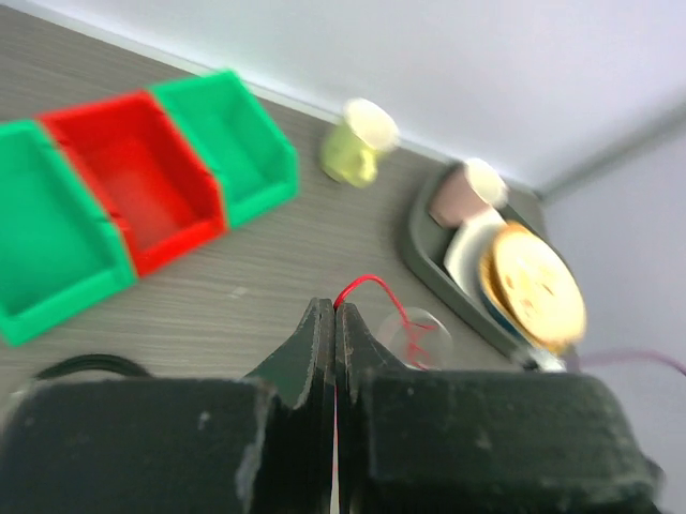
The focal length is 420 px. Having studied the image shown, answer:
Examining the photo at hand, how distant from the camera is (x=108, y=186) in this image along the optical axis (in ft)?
1.607

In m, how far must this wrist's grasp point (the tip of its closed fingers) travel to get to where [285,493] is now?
0.101

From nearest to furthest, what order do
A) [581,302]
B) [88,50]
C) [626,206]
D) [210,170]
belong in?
[210,170] < [88,50] < [581,302] < [626,206]

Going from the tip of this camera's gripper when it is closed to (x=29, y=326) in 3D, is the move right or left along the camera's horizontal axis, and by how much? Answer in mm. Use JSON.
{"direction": "left", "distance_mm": 279}

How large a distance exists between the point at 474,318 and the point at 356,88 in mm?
423

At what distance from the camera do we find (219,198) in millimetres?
483

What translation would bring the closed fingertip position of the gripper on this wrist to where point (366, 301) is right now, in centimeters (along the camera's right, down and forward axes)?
(3.5, 4.3, 46.5)

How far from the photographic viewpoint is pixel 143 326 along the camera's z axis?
17.92 inches

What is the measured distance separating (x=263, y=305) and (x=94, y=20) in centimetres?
45.4

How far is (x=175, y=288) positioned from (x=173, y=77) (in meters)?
0.317

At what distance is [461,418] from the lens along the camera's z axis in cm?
3.2

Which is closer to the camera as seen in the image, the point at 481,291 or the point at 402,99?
the point at 481,291

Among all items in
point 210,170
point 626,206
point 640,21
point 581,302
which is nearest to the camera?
point 210,170

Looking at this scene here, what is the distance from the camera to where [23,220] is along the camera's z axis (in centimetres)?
43.4

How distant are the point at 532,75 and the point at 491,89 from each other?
6.6 cm

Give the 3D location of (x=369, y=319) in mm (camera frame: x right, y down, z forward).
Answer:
(36, 87, 605)

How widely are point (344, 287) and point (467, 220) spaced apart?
0.263 metres

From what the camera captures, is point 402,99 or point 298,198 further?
point 402,99

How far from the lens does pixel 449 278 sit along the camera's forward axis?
629 millimetres

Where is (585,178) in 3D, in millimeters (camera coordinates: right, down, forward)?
(528, -177, 912)

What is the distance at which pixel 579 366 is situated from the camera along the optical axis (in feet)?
2.701

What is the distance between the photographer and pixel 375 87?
2.295 ft

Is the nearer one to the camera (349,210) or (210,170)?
(210,170)

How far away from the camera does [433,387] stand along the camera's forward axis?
3.4 centimetres

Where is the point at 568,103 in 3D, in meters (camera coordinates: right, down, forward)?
(0.402, -0.280, 0.747)

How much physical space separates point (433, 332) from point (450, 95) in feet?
1.327

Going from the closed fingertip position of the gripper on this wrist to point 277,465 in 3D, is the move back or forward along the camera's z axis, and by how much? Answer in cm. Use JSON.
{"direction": "back", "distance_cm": 10.7}
